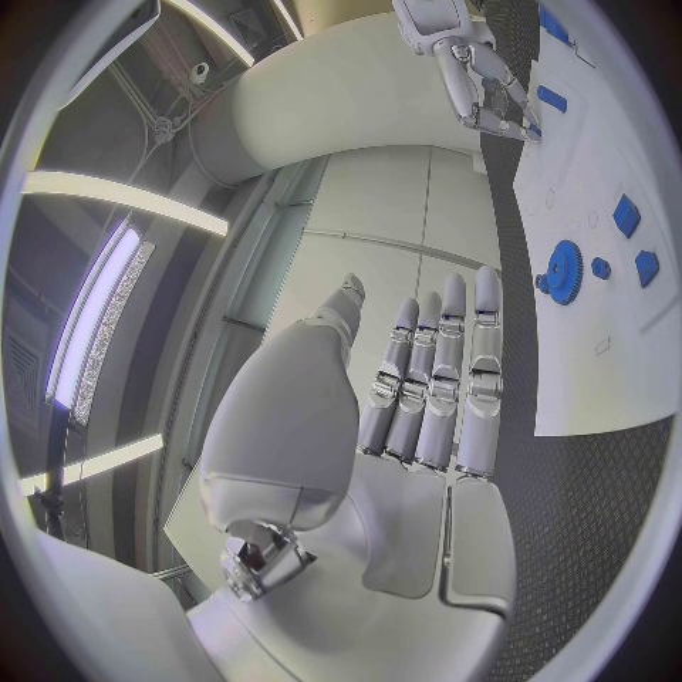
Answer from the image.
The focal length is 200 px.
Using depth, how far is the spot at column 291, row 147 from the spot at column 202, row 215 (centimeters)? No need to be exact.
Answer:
84 centimeters
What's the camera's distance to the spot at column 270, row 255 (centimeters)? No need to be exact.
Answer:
175 centimeters
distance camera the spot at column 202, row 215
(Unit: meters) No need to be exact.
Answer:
1.03 meters
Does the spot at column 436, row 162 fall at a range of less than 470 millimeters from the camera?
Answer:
no
